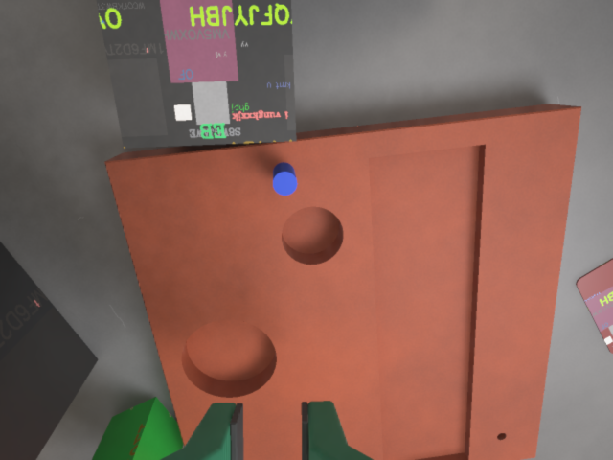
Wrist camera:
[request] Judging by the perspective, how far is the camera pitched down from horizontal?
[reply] 69°
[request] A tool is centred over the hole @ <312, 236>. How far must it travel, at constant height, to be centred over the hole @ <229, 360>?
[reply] 7 cm
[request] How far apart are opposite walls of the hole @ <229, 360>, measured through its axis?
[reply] 4 cm
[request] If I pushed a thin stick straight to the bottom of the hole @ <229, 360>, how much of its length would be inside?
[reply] 1 cm
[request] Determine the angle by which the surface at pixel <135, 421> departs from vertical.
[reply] 0°
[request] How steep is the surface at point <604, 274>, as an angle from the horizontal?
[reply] 0°
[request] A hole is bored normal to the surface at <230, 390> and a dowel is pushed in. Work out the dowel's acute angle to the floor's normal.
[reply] 90°
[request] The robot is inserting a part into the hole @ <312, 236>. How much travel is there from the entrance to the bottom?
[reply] 1 cm
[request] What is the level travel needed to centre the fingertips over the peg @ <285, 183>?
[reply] 8 cm
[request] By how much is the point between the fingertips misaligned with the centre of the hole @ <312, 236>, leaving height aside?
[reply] 6 cm
